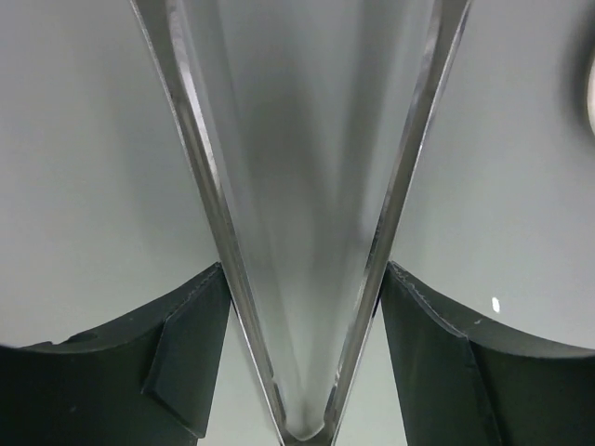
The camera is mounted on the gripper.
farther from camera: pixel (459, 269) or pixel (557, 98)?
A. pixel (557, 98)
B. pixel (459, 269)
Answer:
B.
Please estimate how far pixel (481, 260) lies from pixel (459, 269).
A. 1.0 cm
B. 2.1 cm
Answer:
A.
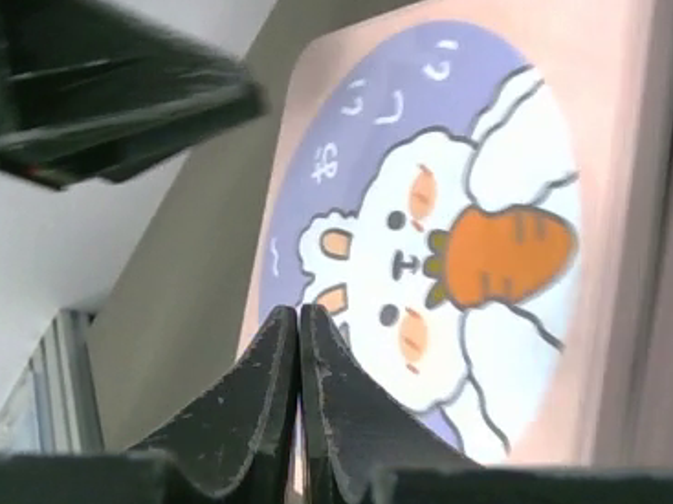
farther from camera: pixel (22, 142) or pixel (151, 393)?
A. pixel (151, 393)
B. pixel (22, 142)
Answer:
A.
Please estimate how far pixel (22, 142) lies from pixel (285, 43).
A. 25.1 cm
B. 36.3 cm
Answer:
A.
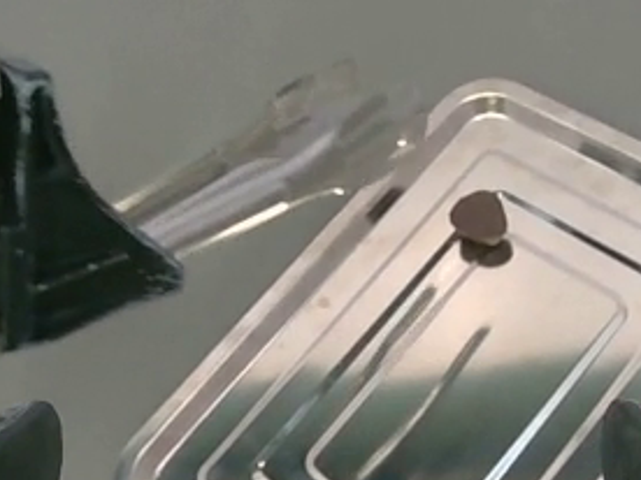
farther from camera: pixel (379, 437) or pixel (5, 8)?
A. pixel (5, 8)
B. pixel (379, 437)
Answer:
A.
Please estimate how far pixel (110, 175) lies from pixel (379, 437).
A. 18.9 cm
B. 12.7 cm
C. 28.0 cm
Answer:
C.
